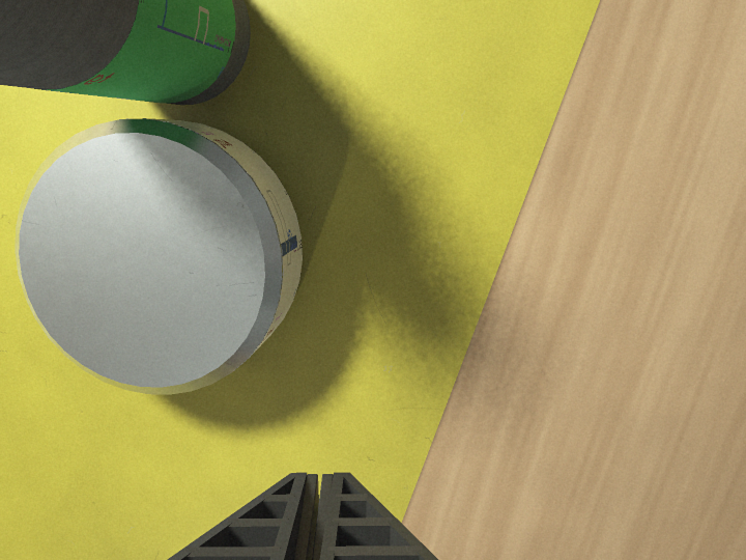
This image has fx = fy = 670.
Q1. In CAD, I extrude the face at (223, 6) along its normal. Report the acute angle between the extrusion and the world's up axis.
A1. 90 deg

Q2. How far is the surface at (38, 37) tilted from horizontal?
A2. 68 deg

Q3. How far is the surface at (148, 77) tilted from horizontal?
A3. 90 deg

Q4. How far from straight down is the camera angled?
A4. 14 deg

